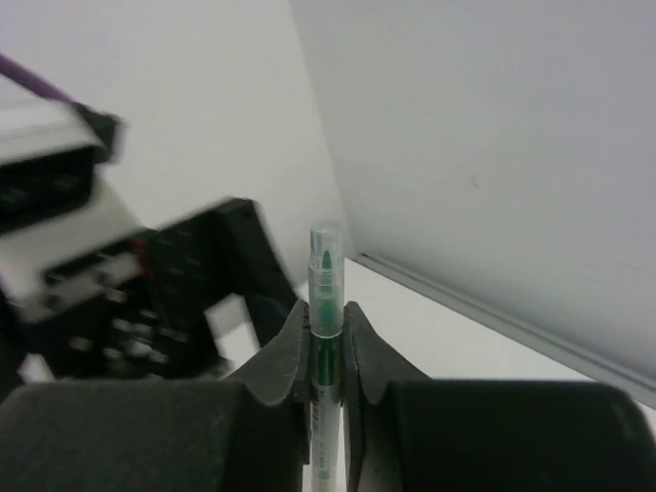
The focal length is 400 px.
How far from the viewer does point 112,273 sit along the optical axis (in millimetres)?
175

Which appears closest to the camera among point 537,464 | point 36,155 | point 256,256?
point 537,464

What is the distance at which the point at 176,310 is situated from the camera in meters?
0.189

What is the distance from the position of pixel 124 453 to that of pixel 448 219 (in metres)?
0.696

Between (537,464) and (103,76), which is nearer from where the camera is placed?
(537,464)

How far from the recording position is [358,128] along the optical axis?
2.527 feet

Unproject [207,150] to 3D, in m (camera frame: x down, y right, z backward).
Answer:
(-0.180, -0.230, -0.736)

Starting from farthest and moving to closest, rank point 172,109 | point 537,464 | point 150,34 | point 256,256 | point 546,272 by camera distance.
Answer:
point 172,109 > point 150,34 > point 546,272 > point 256,256 > point 537,464

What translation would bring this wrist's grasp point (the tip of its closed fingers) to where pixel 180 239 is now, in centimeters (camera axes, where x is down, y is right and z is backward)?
(-2.8, -6.9, -4.0)

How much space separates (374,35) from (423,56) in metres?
0.103

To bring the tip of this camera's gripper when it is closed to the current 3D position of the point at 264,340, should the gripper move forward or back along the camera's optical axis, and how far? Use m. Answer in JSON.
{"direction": "forward", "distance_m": 0.071}

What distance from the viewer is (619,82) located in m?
0.400

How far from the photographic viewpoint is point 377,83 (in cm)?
67.0

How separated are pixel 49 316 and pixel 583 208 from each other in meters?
0.542

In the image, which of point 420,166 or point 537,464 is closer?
point 537,464

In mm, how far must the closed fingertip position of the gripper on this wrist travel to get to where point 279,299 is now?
59

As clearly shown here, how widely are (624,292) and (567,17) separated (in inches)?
12.98

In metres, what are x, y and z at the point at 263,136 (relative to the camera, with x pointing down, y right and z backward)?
(-0.220, -0.136, -0.791)

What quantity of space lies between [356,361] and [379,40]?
63.7cm

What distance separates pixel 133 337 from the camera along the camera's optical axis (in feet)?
0.606

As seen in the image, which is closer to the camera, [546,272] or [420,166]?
[546,272]

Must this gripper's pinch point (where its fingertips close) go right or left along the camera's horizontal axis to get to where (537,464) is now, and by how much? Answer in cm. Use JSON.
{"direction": "right", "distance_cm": 1.7}

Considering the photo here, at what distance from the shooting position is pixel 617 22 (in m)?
0.379

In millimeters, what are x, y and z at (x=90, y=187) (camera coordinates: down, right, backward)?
(-25, -100, -165)

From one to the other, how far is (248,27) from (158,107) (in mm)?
216

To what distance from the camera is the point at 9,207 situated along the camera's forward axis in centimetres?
14.3

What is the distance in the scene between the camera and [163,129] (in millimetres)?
683
